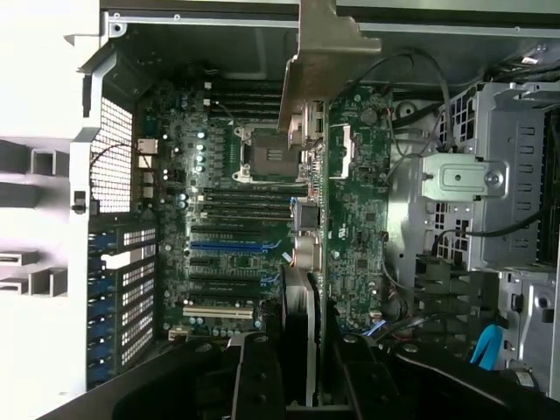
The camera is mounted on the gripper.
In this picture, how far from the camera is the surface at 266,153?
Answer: 42.6 centimeters.
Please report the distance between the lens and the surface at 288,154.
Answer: 42.4 centimeters.
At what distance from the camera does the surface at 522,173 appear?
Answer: 34.7 centimeters.
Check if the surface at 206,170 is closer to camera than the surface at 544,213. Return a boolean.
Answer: False
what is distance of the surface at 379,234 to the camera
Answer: 42.8 centimeters.
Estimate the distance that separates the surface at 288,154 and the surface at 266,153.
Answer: 2.7 centimeters.
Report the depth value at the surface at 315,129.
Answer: 13.2 centimeters.
